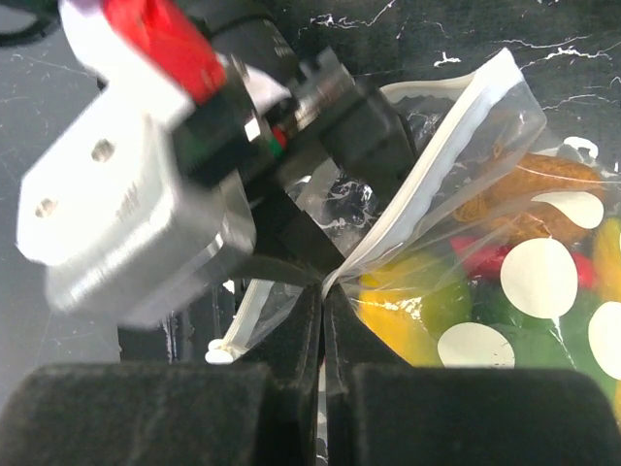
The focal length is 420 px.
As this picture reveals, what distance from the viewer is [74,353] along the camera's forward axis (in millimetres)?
396

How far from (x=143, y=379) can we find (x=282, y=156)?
0.116m

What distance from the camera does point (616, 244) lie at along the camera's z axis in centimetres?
16.3

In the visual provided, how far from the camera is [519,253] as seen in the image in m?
0.154

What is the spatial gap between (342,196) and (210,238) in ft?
0.705

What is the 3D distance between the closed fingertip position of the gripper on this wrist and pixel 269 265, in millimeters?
31

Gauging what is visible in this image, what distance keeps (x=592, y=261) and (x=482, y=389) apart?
0.509ft

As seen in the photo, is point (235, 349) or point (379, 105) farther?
point (235, 349)

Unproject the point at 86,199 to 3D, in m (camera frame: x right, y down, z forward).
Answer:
(-0.047, -0.007, 0.090)

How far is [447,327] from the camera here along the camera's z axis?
16.2cm

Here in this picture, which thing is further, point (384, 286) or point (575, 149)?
point (575, 149)

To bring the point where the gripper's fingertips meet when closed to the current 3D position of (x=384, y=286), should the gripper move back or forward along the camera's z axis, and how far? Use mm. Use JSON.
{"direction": "forward", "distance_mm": 22}

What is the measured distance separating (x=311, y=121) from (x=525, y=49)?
18.9cm

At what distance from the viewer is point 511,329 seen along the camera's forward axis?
153 mm

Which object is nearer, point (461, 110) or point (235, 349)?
point (461, 110)

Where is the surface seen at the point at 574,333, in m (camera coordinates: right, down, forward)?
(0.098, 0.037, 0.150)

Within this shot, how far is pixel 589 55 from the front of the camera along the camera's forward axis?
237 mm

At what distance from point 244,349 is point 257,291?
0.033 metres

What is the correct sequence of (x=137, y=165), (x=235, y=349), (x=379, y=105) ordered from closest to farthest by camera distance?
(x=137, y=165) → (x=379, y=105) → (x=235, y=349)

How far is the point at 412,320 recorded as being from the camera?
16.7 centimetres

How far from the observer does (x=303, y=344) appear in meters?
0.091

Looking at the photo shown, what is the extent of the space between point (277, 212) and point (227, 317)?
0.165 meters

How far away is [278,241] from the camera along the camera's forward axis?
189 mm

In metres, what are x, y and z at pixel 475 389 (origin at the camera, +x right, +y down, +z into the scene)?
(0.013, 0.012, 0.032)

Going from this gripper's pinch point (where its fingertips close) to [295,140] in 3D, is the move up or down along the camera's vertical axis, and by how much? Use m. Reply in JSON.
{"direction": "up", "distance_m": 0.050}

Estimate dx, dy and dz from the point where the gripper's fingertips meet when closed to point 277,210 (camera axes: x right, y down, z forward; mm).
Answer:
(-14, -30, 55)

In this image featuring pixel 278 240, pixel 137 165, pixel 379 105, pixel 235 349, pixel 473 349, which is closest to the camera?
pixel 137 165
